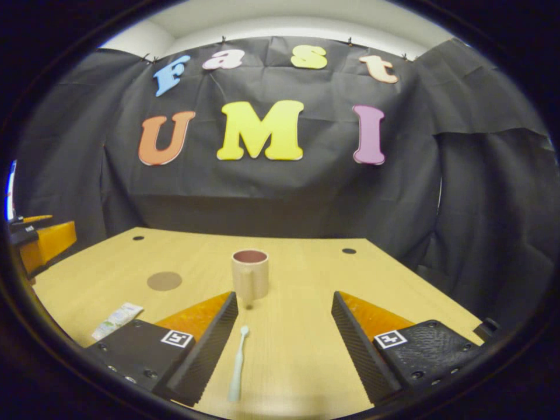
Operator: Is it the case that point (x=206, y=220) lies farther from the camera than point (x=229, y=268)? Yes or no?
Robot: yes
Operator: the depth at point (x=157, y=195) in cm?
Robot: 71.1 centimeters
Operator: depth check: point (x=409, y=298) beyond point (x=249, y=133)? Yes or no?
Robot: no
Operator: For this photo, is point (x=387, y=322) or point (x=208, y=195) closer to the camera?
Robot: point (x=387, y=322)
